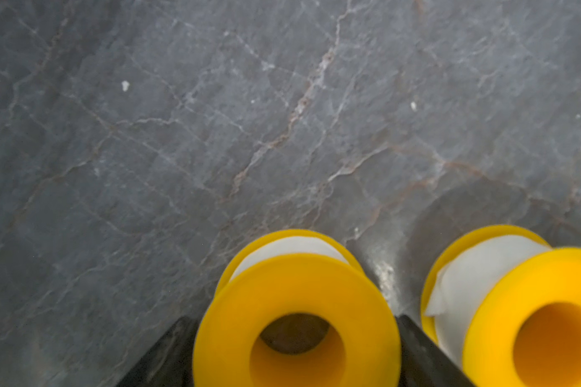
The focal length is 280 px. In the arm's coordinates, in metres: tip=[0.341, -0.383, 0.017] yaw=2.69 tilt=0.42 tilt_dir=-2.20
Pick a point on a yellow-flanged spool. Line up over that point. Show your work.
Yellow-flanged spool: at (360, 351)
Where the gripper would land: (290, 316)
Gap right in the image ≈ 0.016 m
Gap up in the image ≈ 0.007 m (measured in the arm's xy plane; from this camera angle, the point appears below the landing spot)
Image right, in the arm's axes = (cos(yaw), sin(yaw)) = (cos(2.69), sin(2.69)) = (-0.900, 0.436)
Image up, in the arm's axes = (-sin(yaw), cos(yaw)) = (-0.436, -0.900)
Move = gap right · image right + gap up · image up = 0.016 · (-0.900, 0.436) + 0.007 · (-0.436, -0.900) = (-0.017, 0.001) m
Target = tip + move = (0.341, -0.383) + (-0.017, 0.001) = (0.324, -0.382) m
Length of the move = √((-0.017)² + 0.001²) = 0.017 m
Lined up before the move (within 0.02 m)? 0.017 < 0.02, so yes
